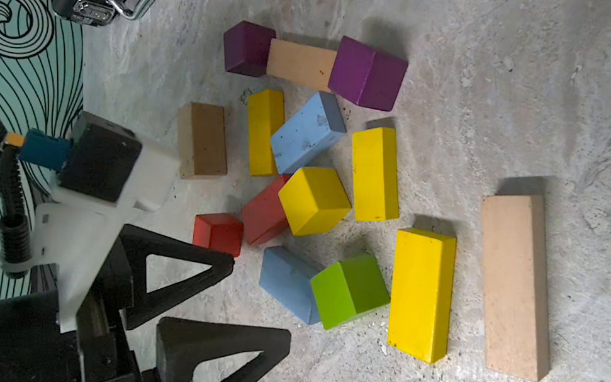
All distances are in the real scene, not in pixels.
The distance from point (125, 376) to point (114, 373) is 0.6 cm.
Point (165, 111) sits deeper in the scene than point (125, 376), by 26.1 cm.
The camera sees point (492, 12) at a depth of 19.9 cm.
